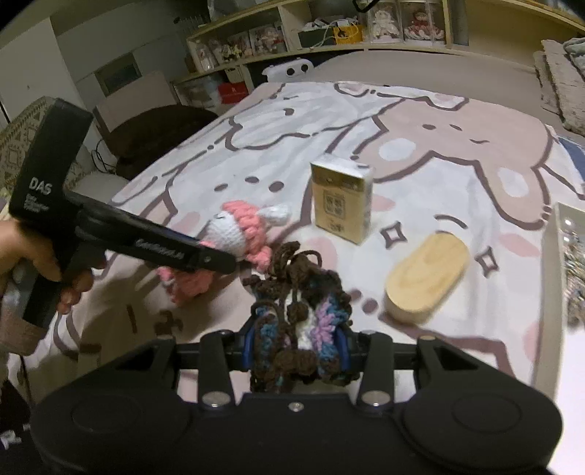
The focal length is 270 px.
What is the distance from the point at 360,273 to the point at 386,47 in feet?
3.49

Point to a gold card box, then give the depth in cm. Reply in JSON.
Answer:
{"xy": [341, 197], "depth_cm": 23.1}

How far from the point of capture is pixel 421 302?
0.19m

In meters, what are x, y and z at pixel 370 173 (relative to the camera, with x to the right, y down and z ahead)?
(0.059, -0.066, 0.214)

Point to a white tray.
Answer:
(548, 262)

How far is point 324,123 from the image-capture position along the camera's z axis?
43.7cm

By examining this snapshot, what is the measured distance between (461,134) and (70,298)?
517 millimetres

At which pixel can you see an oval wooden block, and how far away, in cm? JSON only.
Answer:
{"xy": [428, 278], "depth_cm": 19.7}

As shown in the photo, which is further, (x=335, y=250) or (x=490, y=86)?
(x=490, y=86)

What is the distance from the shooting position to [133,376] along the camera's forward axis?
5.7 cm

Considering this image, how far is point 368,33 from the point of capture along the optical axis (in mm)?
852

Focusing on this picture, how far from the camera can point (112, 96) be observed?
1.18 meters

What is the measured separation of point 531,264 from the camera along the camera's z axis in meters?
0.19

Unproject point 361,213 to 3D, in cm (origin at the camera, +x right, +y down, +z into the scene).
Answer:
(5.5, -3.4, 23.2)

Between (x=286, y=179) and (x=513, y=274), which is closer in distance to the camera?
(x=513, y=274)

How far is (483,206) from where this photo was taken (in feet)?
0.82

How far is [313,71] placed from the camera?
73.7cm

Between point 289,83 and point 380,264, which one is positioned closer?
point 380,264

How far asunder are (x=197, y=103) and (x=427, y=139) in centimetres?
178.5

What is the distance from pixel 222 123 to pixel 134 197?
0.26m
